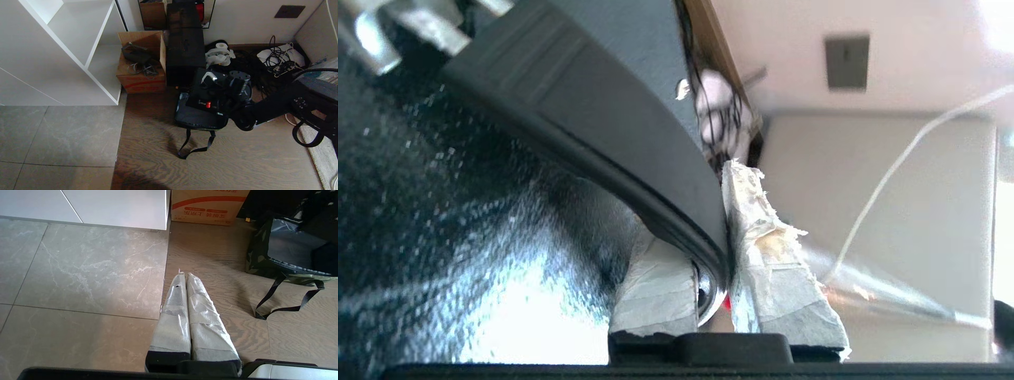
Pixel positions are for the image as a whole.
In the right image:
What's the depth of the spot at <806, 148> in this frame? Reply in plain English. The spot at <806, 148> is at a depth of 91.5cm.
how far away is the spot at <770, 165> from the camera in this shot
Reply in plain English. Relative to the camera, the spot at <770, 165> sits at a depth of 94.9cm.
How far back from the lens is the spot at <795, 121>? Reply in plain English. The spot at <795, 121> is at a depth of 96.1cm.
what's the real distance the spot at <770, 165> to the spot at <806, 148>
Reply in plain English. The 3D distance between the spot at <770, 165> and the spot at <806, 148> comes to 10.4cm.
